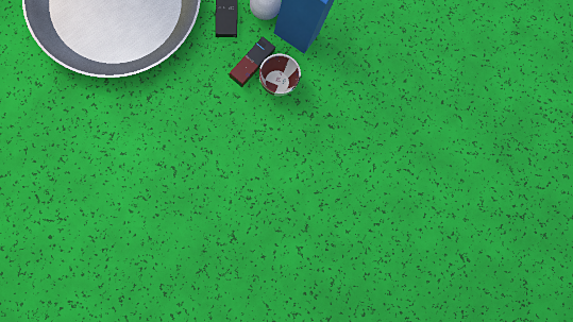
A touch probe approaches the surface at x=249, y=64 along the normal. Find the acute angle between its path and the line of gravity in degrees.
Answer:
1
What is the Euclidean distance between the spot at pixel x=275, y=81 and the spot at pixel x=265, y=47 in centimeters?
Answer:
5
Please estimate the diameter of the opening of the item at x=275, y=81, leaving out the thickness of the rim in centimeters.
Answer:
5
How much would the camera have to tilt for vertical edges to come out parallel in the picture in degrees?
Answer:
79
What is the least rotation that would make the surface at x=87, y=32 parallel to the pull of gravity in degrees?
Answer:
90
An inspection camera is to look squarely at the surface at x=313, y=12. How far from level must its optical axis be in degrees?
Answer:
0
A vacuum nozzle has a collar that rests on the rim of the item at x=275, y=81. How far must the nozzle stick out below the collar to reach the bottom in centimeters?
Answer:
4
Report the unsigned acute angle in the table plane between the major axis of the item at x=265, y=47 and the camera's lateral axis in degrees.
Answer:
50
